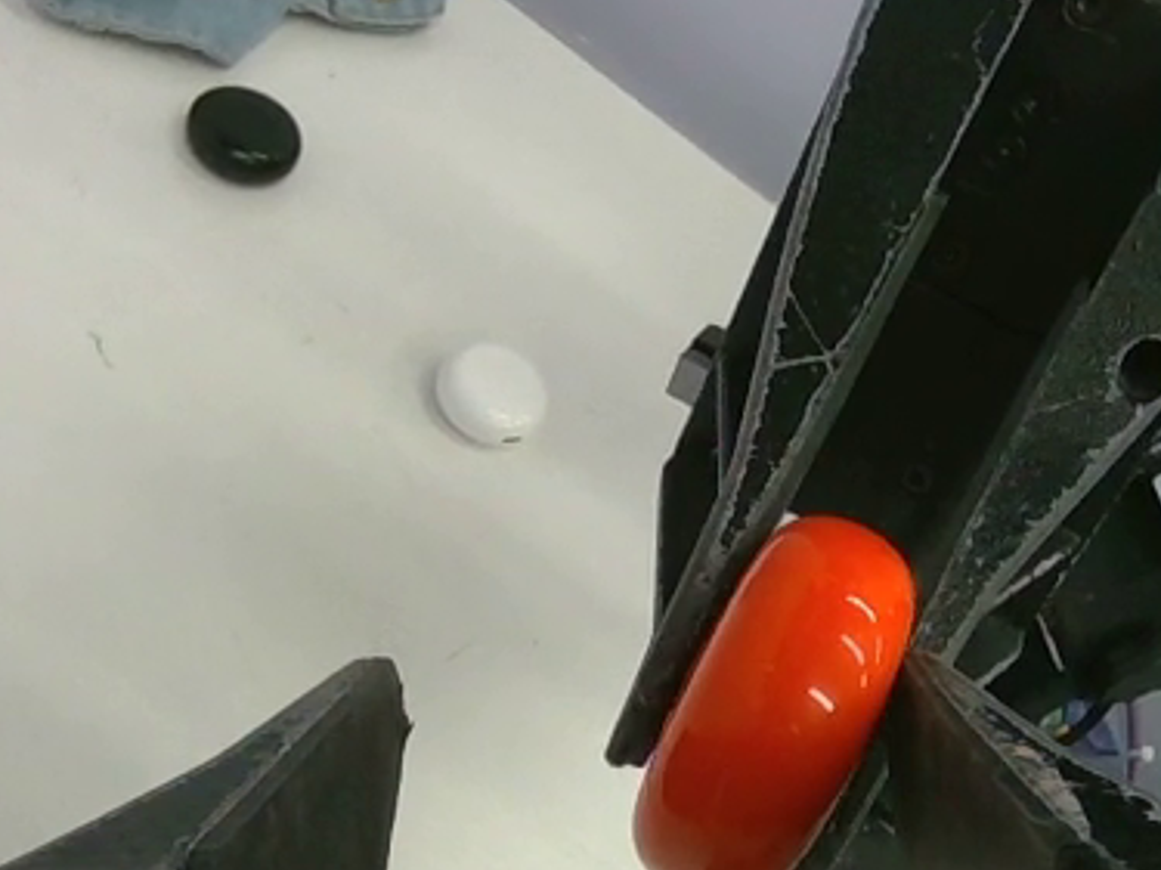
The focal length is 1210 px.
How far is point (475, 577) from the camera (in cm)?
48.6
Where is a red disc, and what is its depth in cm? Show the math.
Pixel: (784, 695)
Endpoints: (693, 670), (862, 754)
Apparent span = √((862 − 693)² + (754 − 670)²) = 189 px
Physical span ≈ 2.1 cm
Depth = focal length × physical span / apparent span = 1210 × 2.1 / 189 = 13.4 cm
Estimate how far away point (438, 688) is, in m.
0.453
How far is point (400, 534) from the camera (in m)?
0.479
